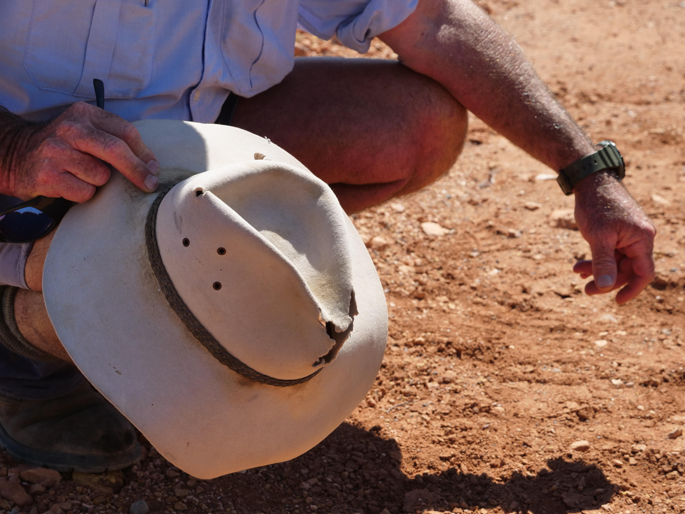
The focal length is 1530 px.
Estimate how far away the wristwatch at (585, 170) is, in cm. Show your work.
Opposite edges: (556, 179), (623, 159)
Physical size ≈ 7.1 cm
Size in the image = sqrt((623 - 556)^2 + (179 - 159)^2) = 70 px
Depth = focal length * physical size / size in the image = 1530 * 7.1 / 70 = 155.2 cm
